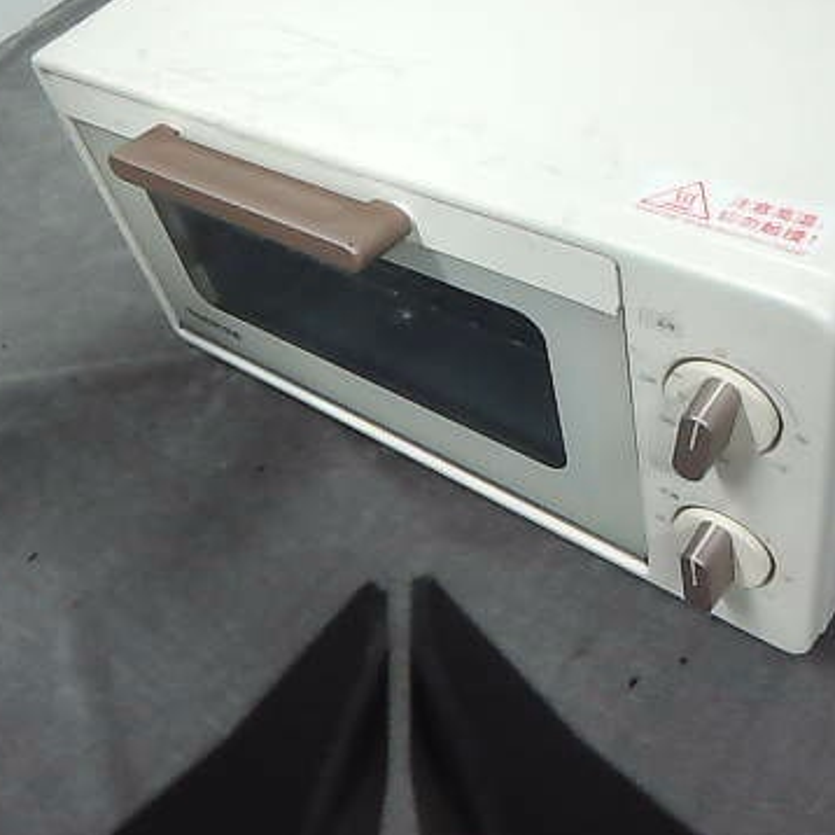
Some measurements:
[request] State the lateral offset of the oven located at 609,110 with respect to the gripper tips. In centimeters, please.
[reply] Estimate: 7.0 centimeters to the right.
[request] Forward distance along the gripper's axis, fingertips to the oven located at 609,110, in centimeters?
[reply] About 24.6 centimeters along the axis.
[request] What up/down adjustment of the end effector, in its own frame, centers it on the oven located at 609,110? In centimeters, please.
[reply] It's 2.5 centimeters up.
